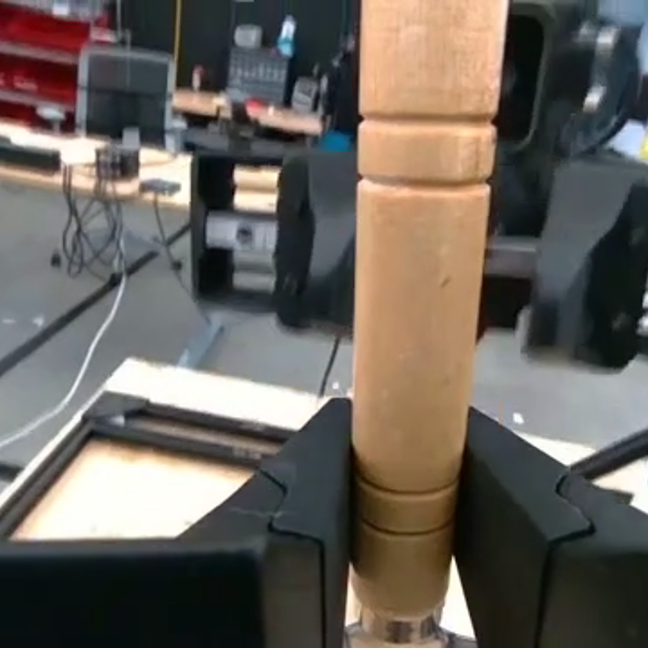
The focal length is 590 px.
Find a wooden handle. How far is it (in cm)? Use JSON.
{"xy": [431, 38], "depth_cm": 6.5}
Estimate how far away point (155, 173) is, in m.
2.13
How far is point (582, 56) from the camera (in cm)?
18.4
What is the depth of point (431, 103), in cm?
6.6
